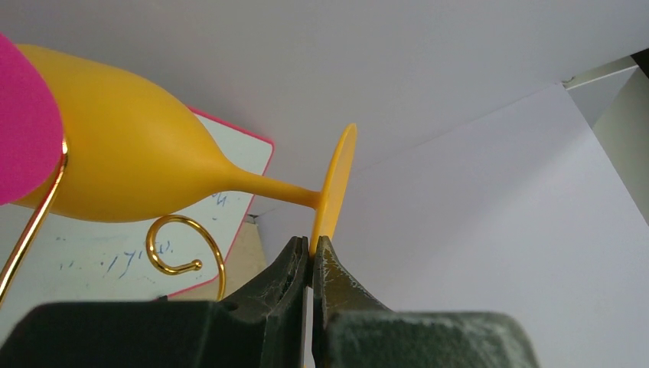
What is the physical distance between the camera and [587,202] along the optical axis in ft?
2.588

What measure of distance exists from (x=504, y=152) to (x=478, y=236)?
23.0 centimetres

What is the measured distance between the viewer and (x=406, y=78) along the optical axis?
59.4cm

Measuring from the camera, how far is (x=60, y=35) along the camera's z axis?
1.070 ft

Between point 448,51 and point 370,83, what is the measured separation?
14.3cm

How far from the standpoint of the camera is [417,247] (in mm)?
874

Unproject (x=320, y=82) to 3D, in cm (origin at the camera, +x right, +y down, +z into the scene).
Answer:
(-1.4, -16.7, 52.4)

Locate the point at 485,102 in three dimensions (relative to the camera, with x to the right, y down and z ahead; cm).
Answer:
(38.5, -20.9, 80.6)

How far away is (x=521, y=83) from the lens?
0.770m

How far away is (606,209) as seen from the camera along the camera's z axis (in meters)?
0.776

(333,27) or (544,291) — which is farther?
(544,291)

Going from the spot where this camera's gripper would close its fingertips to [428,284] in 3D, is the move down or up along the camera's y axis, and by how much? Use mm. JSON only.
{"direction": "down", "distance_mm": 226}

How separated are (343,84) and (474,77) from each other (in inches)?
12.05

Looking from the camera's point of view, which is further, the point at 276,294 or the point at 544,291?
the point at 544,291

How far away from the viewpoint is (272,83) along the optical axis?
49.1 centimetres

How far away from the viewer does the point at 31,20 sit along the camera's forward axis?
306mm

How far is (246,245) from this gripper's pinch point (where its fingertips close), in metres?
0.783

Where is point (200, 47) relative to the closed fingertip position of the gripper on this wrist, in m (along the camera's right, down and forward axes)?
(-0.148, -0.192, 0.245)

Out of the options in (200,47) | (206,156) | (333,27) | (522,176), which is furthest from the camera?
(522,176)

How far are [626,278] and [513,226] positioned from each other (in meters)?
0.251

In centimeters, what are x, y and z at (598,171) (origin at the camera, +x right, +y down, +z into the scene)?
(65.8, -3.9, 79.4)

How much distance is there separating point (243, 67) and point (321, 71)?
0.120m

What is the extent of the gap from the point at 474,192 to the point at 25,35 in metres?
0.885

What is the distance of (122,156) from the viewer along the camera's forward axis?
12.9 cm

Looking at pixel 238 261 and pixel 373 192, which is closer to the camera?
pixel 238 261

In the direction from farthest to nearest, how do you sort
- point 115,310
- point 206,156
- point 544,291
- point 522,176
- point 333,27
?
point 522,176, point 544,291, point 333,27, point 206,156, point 115,310

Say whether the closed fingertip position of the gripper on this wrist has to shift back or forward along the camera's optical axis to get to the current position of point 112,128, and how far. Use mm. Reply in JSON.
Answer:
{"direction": "back", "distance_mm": 20}
